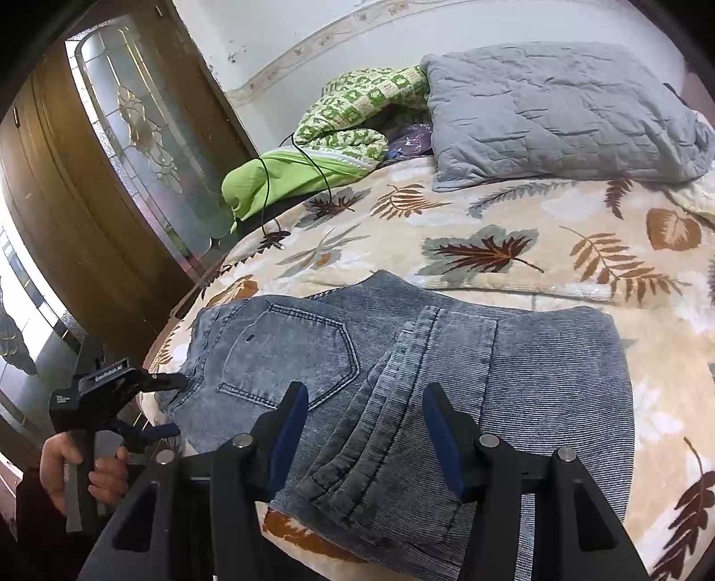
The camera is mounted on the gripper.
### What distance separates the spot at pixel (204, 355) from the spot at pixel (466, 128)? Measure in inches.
21.4 inches.

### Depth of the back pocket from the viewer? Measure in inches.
9.8 inches.

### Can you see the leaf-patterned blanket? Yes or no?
Yes.

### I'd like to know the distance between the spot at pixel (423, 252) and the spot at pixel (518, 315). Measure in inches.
6.7 inches.

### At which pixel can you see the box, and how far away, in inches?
Not in frame.

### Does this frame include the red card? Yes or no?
No.

